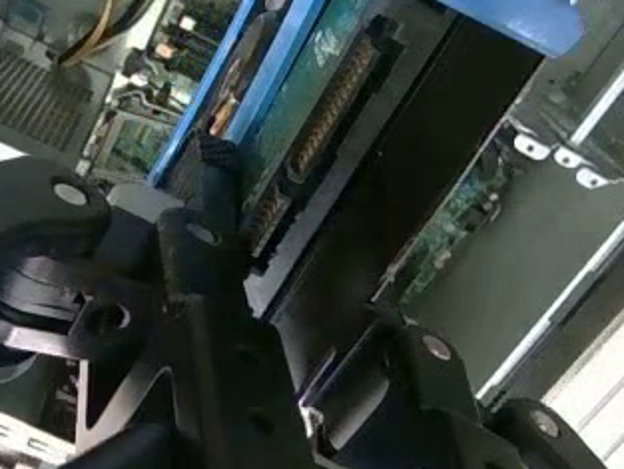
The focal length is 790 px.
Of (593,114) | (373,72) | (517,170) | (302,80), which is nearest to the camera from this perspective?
(373,72)

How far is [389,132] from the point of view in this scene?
120 millimetres

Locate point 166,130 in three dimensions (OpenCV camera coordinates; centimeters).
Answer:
(-9.2, -6.5, 49.2)

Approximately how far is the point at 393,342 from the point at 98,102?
1.140 feet

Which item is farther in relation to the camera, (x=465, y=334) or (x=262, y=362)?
(x=465, y=334)

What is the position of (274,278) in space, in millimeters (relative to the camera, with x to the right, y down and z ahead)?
(-6, 7, 131)

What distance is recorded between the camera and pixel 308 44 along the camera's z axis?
5.87 inches

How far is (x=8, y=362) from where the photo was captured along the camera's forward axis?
0.102 m

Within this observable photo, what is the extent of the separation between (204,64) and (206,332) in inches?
15.60

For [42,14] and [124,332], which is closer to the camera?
[124,332]

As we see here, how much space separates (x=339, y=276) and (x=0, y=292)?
2.12 inches

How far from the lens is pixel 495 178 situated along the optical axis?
52.2 cm

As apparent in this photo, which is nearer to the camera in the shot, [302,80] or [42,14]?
[302,80]

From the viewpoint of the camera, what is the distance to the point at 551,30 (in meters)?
0.110

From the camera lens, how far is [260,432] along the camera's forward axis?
0.080 m

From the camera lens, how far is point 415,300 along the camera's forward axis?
0.564 metres

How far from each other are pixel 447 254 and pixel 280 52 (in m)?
0.409

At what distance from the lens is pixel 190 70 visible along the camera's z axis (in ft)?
1.540

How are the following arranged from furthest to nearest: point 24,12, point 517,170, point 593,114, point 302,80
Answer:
point 517,170, point 24,12, point 593,114, point 302,80

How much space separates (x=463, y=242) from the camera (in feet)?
1.788

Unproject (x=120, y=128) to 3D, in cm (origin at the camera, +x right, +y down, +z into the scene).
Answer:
(-11.4, -6.3, 46.3)

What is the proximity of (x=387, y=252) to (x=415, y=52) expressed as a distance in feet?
0.103

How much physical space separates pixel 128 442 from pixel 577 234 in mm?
374
